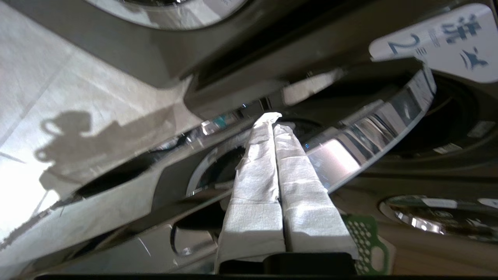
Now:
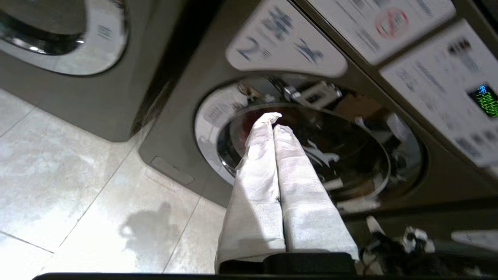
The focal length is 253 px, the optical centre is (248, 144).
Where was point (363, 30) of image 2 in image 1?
out of view
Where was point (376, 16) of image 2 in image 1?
out of view
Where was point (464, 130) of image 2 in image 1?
out of view
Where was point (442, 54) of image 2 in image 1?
out of view
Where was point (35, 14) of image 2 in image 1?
out of view
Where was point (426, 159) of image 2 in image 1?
out of view
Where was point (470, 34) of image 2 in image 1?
out of view
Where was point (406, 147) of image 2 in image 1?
out of view
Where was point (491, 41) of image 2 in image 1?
out of view
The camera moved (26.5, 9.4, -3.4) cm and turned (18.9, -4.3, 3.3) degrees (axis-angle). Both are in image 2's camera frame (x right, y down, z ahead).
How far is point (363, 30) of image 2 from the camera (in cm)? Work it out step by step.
In image 1: out of view, so can't triangulate
Depth by eye ≈ 30.4 cm
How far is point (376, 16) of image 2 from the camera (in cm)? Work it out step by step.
In image 1: out of view, so can't triangulate
Depth by eye ≈ 28.6 cm
